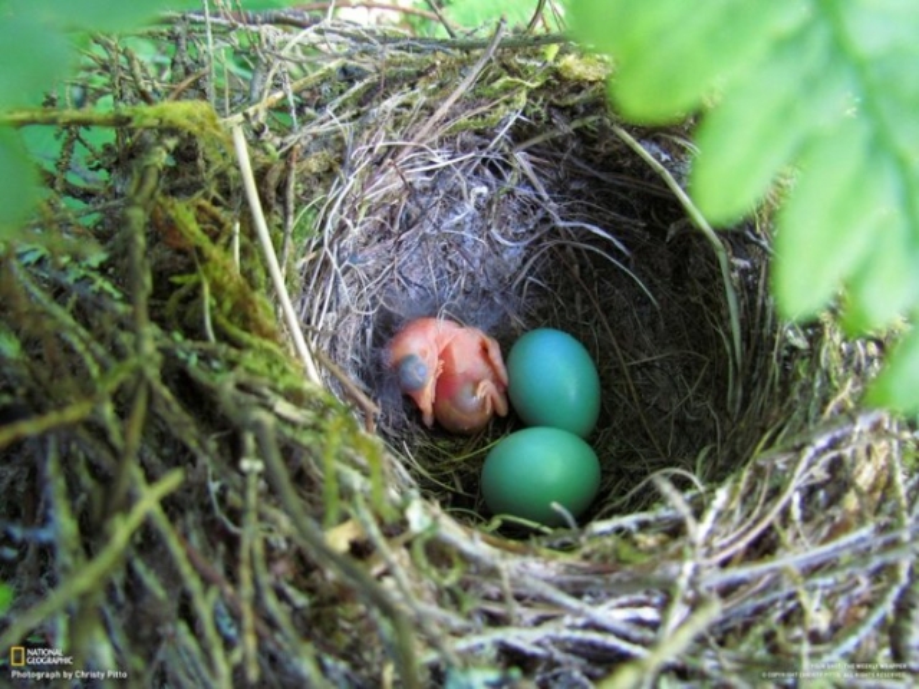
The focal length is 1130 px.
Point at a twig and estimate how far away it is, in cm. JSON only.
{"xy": [720, 254], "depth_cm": 21.1}
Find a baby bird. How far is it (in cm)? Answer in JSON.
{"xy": [450, 373], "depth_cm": 24.3}
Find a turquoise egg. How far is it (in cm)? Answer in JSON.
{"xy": [540, 475], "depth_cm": 21.2}
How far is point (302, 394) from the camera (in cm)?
17.2
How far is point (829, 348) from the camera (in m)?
0.188
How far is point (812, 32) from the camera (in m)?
0.142
